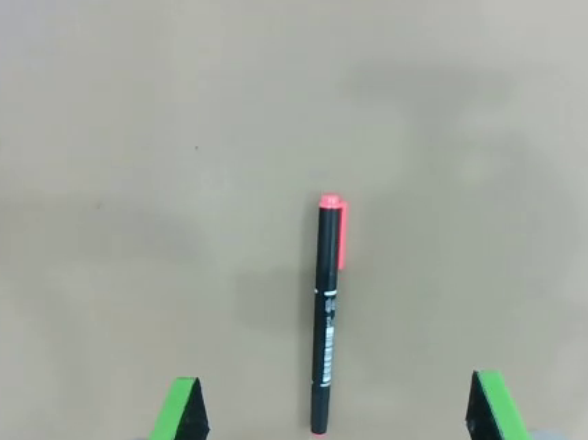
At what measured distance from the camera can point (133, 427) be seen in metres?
0.271

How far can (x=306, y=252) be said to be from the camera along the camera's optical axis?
0.828 ft

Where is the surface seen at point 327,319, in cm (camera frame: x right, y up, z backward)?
(1.7, -5.0, -24.8)

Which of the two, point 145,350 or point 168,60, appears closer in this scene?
point 168,60

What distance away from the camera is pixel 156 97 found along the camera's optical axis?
0.240 meters

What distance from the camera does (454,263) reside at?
25.3 cm

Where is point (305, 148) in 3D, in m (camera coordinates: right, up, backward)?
(0.006, 0.035, -0.244)

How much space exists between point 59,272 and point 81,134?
0.252 ft

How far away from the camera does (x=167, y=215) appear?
250 millimetres

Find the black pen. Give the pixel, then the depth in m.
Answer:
(327, 317), 0.248 m

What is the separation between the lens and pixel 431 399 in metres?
0.266

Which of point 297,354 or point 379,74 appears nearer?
point 379,74

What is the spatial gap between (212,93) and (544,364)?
242 mm

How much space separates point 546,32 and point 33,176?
288 millimetres

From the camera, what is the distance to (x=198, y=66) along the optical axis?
23.8 centimetres

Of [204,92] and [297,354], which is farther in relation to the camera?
[297,354]

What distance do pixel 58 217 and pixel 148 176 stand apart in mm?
58

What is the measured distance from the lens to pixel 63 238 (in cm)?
25.3
